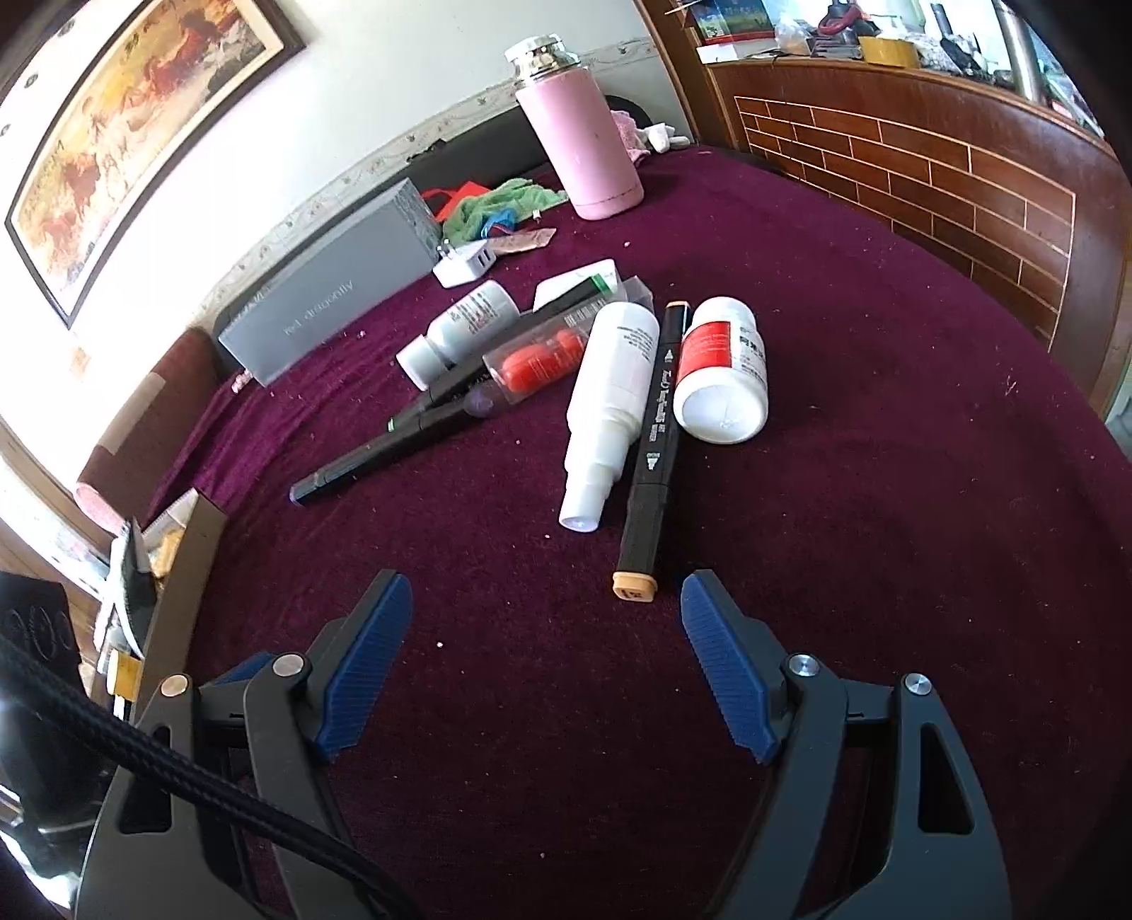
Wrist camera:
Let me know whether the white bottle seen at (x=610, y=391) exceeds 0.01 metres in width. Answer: yes
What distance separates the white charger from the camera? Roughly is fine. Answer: about 0.35 metres
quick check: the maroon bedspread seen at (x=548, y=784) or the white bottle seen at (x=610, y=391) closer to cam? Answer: the maroon bedspread
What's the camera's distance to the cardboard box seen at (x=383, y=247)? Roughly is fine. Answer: about 0.40 metres
